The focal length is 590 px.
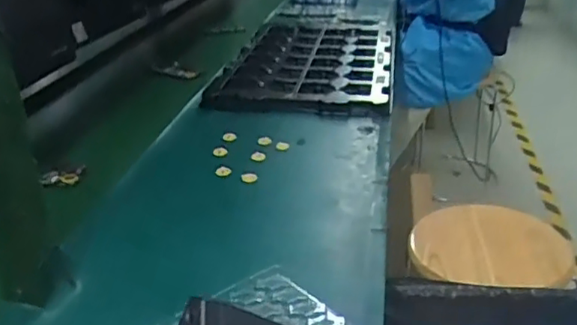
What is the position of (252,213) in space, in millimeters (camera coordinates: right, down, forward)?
(-45, 64, 742)

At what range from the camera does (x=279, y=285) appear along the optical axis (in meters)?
0.579

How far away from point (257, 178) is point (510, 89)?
6.735 feet

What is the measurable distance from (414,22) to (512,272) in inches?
48.50

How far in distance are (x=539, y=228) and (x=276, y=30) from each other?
75.6 centimetres

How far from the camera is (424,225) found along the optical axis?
1.169m

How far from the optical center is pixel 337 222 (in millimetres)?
707

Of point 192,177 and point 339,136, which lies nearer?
point 192,177

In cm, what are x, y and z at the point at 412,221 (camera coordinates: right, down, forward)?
(42.0, 19.9, 199.9)

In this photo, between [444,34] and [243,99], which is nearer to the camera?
[243,99]

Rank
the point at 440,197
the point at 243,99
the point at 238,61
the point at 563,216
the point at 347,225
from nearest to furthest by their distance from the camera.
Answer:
1. the point at 347,225
2. the point at 243,99
3. the point at 238,61
4. the point at 563,216
5. the point at 440,197

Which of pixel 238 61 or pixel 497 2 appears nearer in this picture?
pixel 238 61

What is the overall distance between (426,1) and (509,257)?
1.362 metres

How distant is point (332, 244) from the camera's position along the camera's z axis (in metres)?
0.674

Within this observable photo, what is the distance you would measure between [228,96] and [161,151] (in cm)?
28.7

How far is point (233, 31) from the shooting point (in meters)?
1.498

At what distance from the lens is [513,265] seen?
1285 millimetres

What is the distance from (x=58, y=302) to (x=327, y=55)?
0.872m

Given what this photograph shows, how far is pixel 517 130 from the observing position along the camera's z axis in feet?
8.679

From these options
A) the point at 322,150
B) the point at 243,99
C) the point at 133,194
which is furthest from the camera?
the point at 243,99

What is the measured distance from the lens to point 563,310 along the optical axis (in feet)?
2.547

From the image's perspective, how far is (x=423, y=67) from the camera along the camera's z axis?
80.97 inches

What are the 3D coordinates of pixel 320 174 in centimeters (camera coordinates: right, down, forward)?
(4.5, 1.7, 82.6)
